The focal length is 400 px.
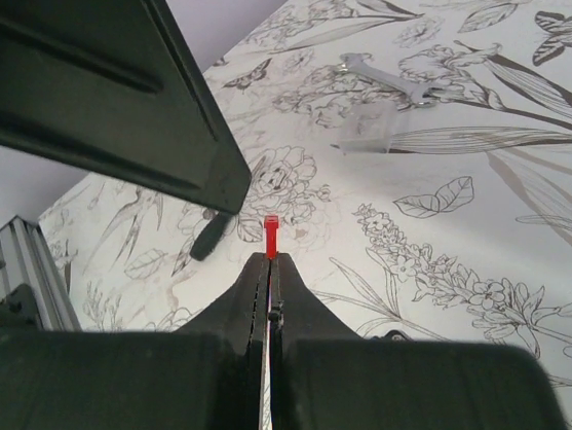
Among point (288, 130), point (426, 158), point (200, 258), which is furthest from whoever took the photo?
point (288, 130)

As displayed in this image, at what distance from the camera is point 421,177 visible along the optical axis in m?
0.366

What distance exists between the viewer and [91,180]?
2.146 ft

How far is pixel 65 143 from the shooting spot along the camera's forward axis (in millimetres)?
89

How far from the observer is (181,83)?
98mm

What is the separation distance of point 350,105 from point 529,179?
8.73 inches

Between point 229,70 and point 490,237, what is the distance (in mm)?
535

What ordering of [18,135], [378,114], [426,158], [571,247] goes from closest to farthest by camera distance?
1. [18,135]
2. [571,247]
3. [426,158]
4. [378,114]

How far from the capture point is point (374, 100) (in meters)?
0.467

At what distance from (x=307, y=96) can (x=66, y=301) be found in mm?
398

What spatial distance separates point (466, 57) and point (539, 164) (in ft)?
0.592

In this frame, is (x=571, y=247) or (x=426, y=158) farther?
(x=426, y=158)

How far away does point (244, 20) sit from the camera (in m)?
0.784

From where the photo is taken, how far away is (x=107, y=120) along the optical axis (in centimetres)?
9.3

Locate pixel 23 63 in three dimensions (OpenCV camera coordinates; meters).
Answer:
(-0.056, -0.032, 0.083)

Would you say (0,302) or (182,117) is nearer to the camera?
(182,117)

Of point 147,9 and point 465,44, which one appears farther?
point 465,44

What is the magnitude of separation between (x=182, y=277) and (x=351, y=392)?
40.4cm

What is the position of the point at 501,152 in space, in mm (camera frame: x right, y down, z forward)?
(183, -53, 346)

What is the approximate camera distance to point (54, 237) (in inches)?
23.10

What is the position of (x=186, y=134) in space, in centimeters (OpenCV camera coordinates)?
(-2.5, -2.0, 10.1)

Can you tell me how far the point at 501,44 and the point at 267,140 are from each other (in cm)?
28.0

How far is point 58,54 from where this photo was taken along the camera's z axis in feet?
0.280
